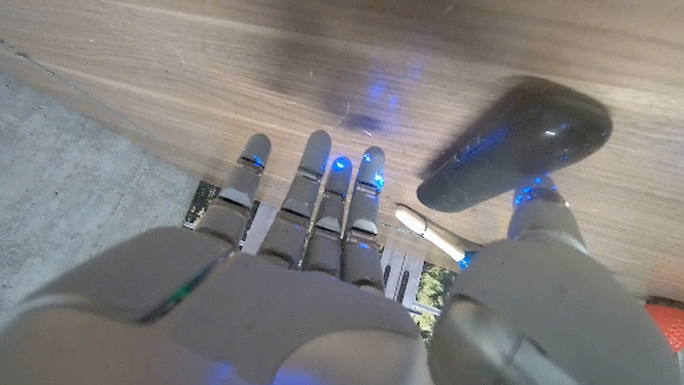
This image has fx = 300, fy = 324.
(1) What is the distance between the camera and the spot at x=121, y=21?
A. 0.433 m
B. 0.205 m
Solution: B. 0.205 m
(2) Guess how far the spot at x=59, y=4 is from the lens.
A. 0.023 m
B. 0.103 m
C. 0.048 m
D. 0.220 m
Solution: D. 0.220 m
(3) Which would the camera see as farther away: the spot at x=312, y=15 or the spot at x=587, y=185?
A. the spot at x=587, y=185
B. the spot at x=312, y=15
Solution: A. the spot at x=587, y=185
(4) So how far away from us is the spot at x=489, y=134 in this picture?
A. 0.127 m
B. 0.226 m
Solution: A. 0.127 m
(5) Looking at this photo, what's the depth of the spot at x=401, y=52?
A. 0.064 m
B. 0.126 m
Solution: B. 0.126 m
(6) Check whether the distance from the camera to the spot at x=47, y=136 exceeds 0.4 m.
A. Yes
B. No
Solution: A. Yes
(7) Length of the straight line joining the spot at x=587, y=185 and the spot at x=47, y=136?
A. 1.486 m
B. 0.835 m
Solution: B. 0.835 m
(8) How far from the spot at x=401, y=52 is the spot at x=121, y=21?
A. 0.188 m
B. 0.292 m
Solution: A. 0.188 m
